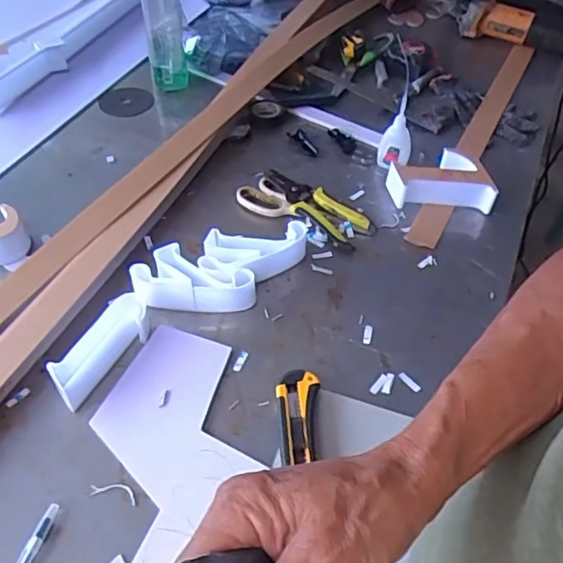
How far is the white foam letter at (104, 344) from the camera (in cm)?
58.0
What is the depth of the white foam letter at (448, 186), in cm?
78.0
